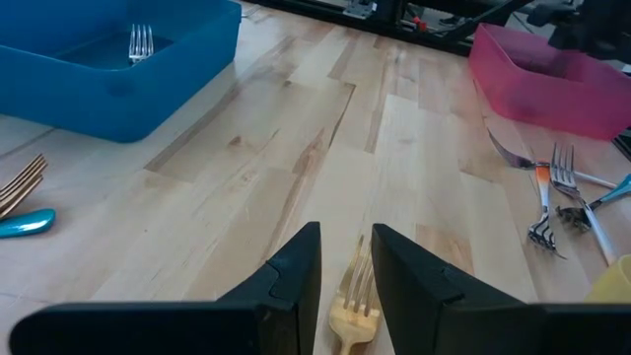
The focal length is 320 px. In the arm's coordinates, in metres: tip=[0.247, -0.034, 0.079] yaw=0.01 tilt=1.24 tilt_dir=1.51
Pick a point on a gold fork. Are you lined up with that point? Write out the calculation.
Gold fork: pixel (357, 290)
Going straight down, the gripper lands at: (303, 351)
Offset right in the image ≈ 0.033 m
Offset up in the image ≈ 0.040 m
Image right, in the arm's axes = (cos(yaw), sin(yaw)) = (cos(0.01), sin(0.01)) = (1.000, 0.010)
Image up, in the arm's axes = (-sin(yaw), cos(yaw)) = (-0.010, 1.000)
Move = offset right · image right + offset up · image up = 0.033 · (1.000, 0.010) + 0.040 · (-0.010, 1.000) = (0.033, 0.040) m
New position = tip + move = (0.247, -0.034) + (0.033, 0.040) = (0.280, 0.006) m
Length of the move = √(0.033² + 0.040²) = 0.052 m
Lined up (within 0.02 m)? 0.052 ≥ 0.02, so no
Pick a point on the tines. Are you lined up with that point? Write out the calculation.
Tines: pixel (352, 318)
Going straight down, the gripper lands at: (303, 351)
Offset right in the image ≈ 0.026 m
Offset up in the image ≈ 0.017 m
Image right, in the arm's axes = (cos(yaw), sin(yaw)) = (cos(0.01), sin(0.01)) = (1.000, 0.010)
Image up, in the arm's axes = (-sin(yaw), cos(yaw)) = (-0.010, 1.000)
Move = offset right · image right + offset up · image up = 0.026 · (1.000, 0.010) + 0.017 · (-0.010, 1.000) = (0.026, 0.017) m
New position = tip + move = (0.247, -0.034) + (0.026, 0.017) = (0.273, -0.017) m
Length of the move = √(0.026² + 0.017²) = 0.031 m
Lined up (within 0.02 m)? 0.031 ≥ 0.02, so no
